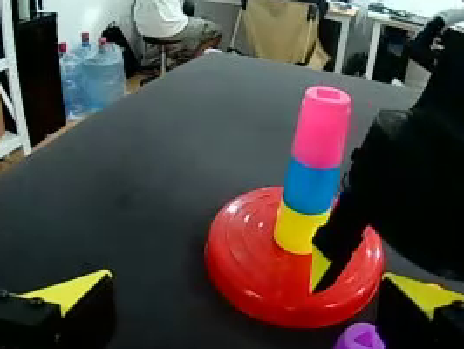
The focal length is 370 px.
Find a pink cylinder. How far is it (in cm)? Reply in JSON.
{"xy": [327, 109], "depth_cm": 26.0}
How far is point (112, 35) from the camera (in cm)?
250.4
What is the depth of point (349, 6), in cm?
220.7
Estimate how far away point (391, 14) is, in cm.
212.7
